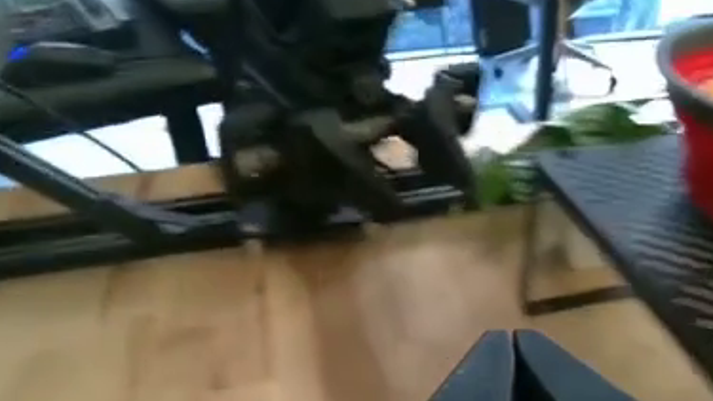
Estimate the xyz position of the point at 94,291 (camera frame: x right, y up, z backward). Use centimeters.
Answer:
(-21.8, -7.9, -56.1)

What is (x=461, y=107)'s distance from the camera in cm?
42.3

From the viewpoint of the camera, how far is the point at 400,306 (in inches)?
19.56

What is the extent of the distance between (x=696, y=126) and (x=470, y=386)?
0.254 metres

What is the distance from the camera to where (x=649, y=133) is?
1.431 feet

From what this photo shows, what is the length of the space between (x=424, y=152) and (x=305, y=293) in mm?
187

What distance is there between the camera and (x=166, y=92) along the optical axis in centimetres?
84.6

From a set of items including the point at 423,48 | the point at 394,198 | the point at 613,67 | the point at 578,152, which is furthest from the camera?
the point at 423,48

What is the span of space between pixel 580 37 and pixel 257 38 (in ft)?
11.607

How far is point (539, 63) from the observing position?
2603mm

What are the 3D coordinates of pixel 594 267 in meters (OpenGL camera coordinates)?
(0.208, -0.058, -0.514)

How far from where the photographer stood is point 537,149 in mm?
483

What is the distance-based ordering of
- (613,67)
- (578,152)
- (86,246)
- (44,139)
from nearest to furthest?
1. (578,152)
2. (86,246)
3. (44,139)
4. (613,67)

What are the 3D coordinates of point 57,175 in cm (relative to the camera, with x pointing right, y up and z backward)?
(-24.0, 1.8, -55.5)

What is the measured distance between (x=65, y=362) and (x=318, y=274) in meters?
0.198

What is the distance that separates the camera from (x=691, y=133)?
287 mm

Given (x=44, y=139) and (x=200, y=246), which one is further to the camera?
(x=44, y=139)

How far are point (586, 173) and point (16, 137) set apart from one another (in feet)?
2.280

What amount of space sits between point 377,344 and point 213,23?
56.7 centimetres

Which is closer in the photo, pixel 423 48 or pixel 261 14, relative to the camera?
pixel 261 14

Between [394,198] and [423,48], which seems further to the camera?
[423,48]

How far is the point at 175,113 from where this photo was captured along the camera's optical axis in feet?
2.833

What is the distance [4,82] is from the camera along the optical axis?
82.3cm
